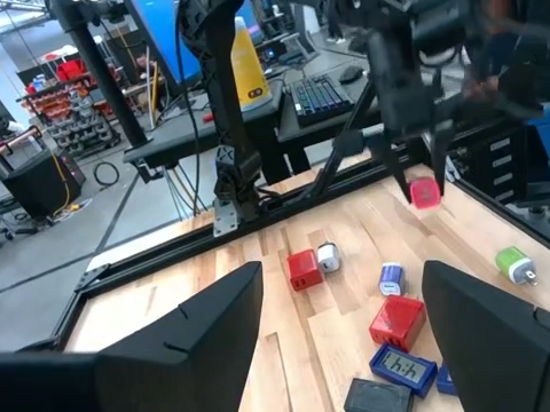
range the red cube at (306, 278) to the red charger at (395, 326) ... 0.171 m.
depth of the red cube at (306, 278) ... 0.545 m.
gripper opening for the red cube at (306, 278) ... 0.043 m.
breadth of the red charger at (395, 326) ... 0.049 m.
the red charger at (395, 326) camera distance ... 0.410 m.
